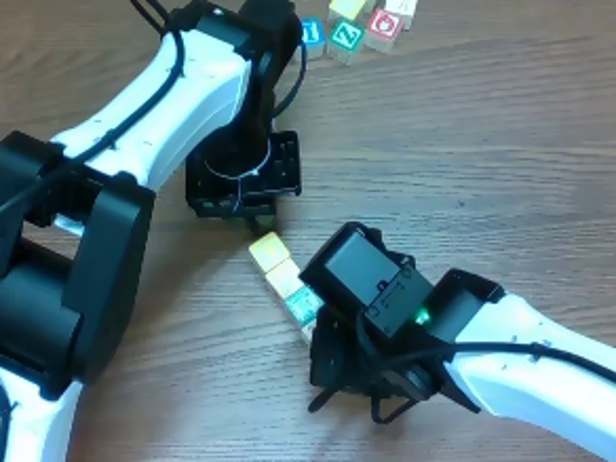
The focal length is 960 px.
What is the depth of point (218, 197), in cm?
82.7
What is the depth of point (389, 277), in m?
0.678
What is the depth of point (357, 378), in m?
0.769
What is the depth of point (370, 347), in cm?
72.9
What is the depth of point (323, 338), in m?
0.783
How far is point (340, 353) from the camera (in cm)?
78.2
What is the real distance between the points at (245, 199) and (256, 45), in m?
0.192
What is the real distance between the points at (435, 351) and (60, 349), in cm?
23.2
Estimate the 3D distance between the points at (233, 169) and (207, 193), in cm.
4.4
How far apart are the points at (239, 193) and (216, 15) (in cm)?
18.8
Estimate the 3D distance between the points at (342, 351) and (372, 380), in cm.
4.1
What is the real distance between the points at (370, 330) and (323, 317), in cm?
5.3
